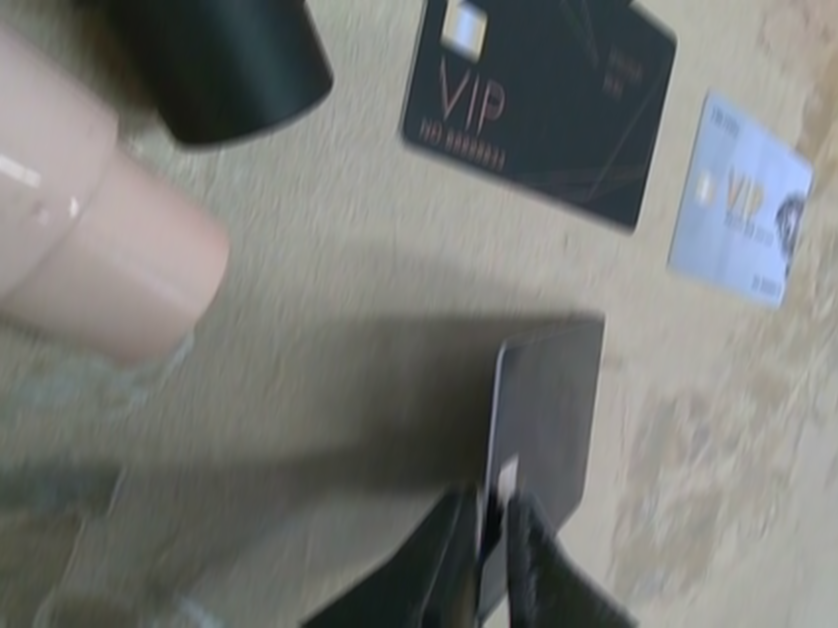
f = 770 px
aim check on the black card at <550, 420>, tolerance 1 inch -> Yes.
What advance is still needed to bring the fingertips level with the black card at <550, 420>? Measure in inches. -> 1 inch.
